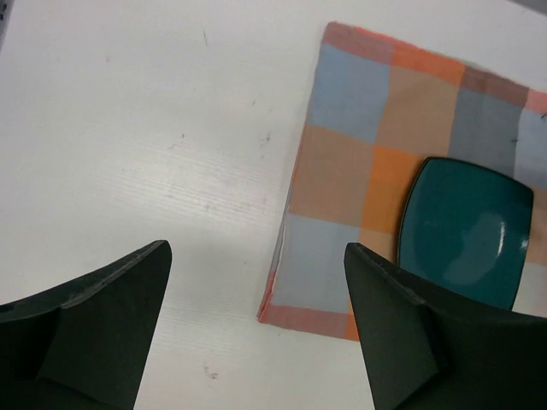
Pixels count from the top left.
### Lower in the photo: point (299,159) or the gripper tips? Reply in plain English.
In the photo, the gripper tips appear lower than point (299,159).

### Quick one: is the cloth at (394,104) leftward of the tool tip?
no

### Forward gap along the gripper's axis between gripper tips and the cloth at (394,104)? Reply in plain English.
Around 0.287 meters forward.

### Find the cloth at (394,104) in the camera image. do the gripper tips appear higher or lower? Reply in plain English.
The gripper tips are lower in the camera image.

